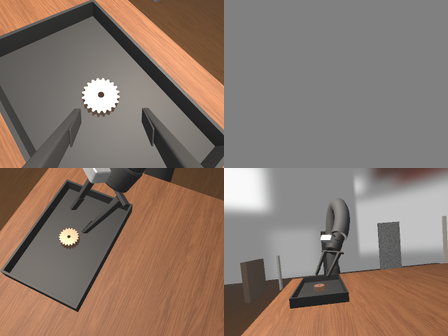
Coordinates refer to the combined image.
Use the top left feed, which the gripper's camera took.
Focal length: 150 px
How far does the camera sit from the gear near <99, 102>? roughly 0.167 metres
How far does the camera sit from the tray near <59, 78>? roughly 0.193 metres
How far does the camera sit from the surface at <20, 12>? roughly 0.238 metres
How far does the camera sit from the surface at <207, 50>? roughly 1.458 metres
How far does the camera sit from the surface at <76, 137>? roughly 0.165 metres
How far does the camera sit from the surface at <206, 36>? roughly 1.538 metres
